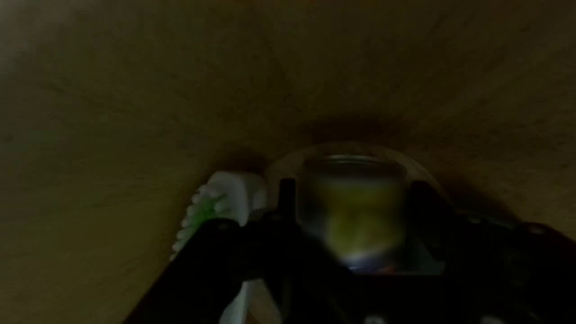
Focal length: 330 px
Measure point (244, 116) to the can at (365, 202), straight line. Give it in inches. roughly 2.4 inches
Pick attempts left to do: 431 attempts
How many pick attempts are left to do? There are 431 pick attempts left to do.
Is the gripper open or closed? Open, around an object
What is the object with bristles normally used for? It is normally used for scrubbing or cleaning things.
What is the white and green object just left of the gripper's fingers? It looks like a brush with white and green bristles.
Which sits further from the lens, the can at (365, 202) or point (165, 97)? the can at (365, 202)
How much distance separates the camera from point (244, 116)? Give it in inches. roughly 5.2 inches
